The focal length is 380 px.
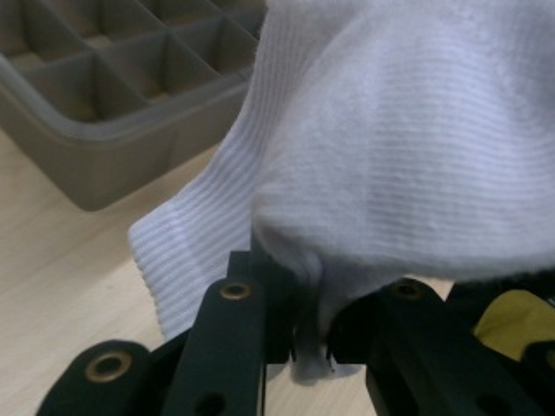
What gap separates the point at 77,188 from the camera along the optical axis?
198 mm

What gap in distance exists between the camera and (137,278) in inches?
8.23

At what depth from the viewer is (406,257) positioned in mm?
63

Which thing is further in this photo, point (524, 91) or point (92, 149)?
point (92, 149)

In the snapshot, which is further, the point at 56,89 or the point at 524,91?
the point at 56,89

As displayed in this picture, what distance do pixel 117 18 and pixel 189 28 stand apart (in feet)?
0.188

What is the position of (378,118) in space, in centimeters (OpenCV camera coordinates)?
(1.7, -1.5, 6.5)

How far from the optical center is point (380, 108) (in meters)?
0.065

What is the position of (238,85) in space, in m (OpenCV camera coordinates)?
(-0.022, -0.067, 0.207)

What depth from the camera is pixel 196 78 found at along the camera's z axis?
0.260 m

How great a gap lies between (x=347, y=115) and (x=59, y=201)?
20.1 cm

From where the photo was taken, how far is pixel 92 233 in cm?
21.2

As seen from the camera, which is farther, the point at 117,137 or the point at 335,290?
the point at 117,137

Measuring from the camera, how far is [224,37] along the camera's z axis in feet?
0.994

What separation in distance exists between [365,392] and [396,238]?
0.197m

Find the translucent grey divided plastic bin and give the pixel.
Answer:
(61, 104)

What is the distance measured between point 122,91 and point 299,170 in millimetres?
190

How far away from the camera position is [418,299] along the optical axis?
71 mm
